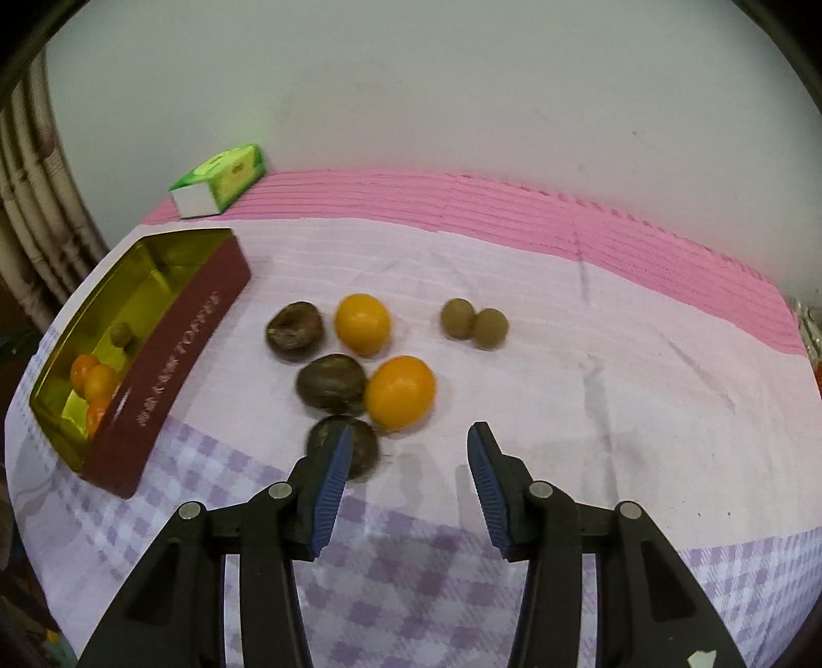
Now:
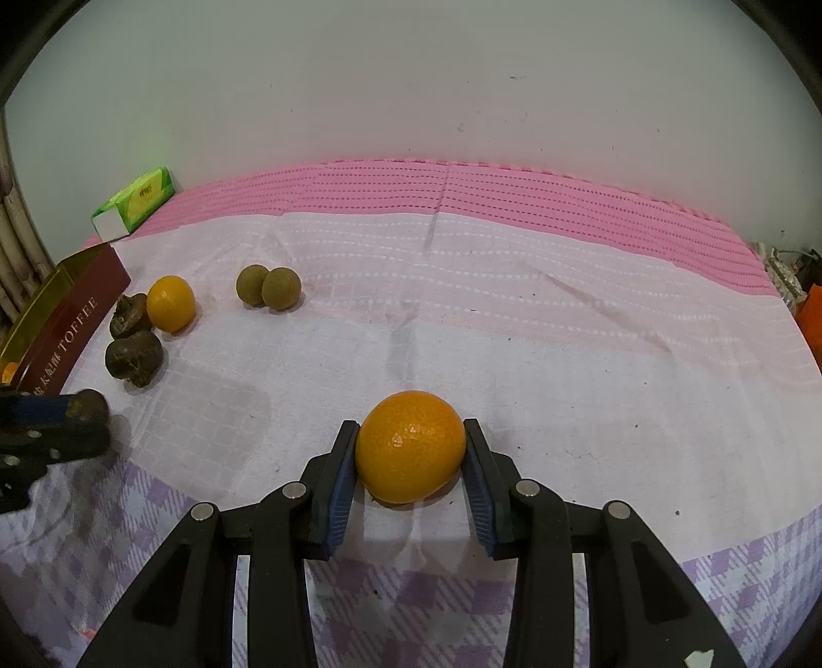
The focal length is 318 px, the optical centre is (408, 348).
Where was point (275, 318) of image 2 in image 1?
[485, 354]
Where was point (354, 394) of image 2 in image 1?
[570, 430]
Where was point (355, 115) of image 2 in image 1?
[488, 135]
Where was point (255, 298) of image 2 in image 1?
[463, 333]
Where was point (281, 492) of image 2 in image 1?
on the gripper
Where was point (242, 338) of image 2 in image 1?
[457, 371]
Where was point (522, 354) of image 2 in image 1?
[659, 403]
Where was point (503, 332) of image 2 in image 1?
[648, 384]
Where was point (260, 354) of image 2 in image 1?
[483, 390]
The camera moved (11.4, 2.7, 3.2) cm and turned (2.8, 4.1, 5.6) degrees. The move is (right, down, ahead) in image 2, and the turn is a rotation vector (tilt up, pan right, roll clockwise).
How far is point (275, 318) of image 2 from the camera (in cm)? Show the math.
In image 1: (485, 354)
Lens distortion: too large to triangulate
Depth ≈ 17.4 cm
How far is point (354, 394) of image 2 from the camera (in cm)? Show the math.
In image 1: (570, 430)
Lens distortion: too large to triangulate
Depth ≈ 14.0 cm
